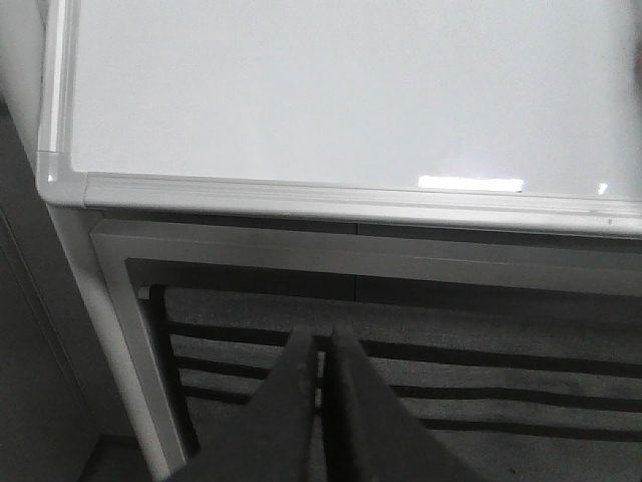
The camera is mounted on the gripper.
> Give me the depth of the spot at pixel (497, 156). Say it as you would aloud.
Twenty-six centimetres.
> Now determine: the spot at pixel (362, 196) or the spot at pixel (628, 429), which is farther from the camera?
The spot at pixel (628, 429).
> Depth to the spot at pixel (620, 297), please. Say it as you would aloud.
Thirty-two centimetres.
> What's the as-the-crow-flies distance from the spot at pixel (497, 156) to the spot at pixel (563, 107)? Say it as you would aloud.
Four centimetres.
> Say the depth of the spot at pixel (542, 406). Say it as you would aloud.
Thirty-eight centimetres.
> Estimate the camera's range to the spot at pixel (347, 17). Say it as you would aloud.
Twenty-six centimetres.
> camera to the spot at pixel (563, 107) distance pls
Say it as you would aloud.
Twenty-five centimetres.
